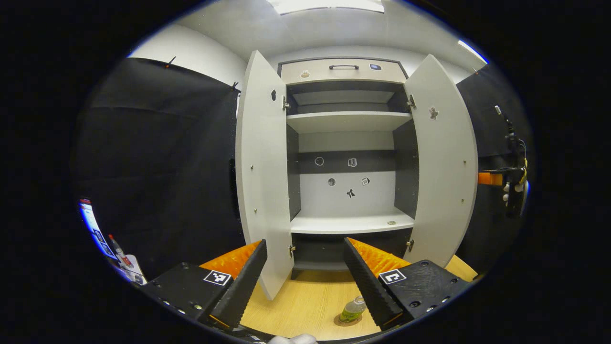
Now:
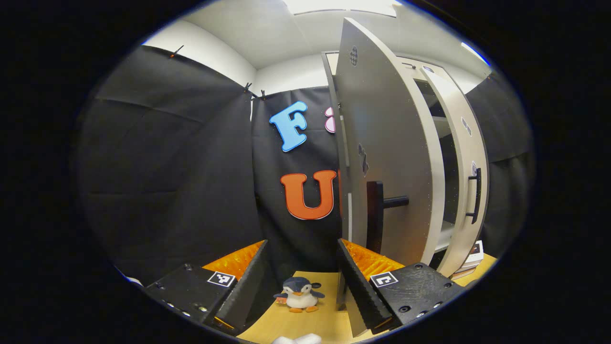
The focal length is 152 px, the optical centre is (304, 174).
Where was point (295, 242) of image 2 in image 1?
hidden
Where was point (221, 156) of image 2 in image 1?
[210, 145]
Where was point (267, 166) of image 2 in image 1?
hidden
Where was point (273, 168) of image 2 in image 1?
hidden
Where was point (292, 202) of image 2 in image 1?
hidden
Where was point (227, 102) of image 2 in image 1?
[219, 100]
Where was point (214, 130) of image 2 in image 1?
[205, 125]
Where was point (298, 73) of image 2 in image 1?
hidden
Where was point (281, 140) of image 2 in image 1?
hidden
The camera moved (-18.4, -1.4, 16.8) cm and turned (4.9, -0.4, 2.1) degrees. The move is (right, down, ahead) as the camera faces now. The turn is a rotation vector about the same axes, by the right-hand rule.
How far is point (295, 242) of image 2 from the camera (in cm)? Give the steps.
Same point in image 1: hidden, so can't triangulate
Estimated depth ≈ 95.6 cm
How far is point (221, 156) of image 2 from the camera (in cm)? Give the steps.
Same point in image 1: (210, 145)
Lens distortion: too large to triangulate
Estimated depth ≈ 69.7 cm
